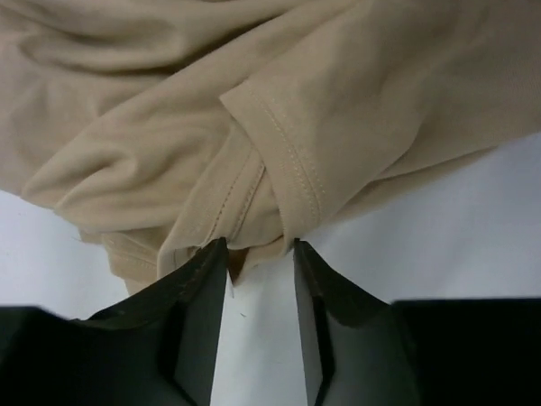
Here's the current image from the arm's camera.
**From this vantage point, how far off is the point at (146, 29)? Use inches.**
6.6 inches

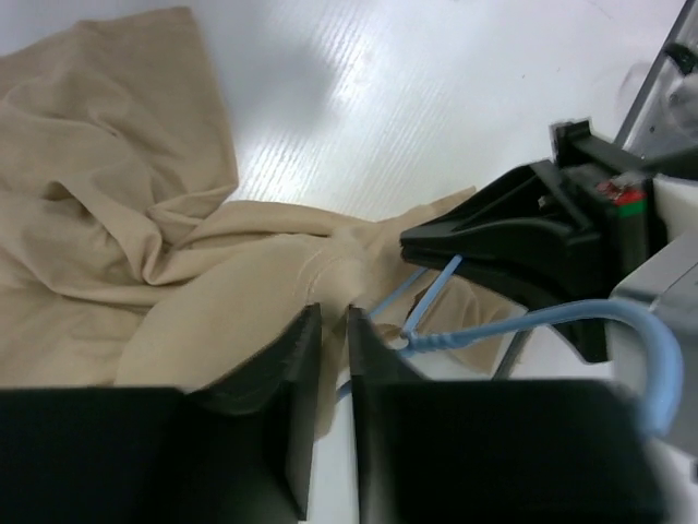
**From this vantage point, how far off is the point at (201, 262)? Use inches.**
11.8 inches

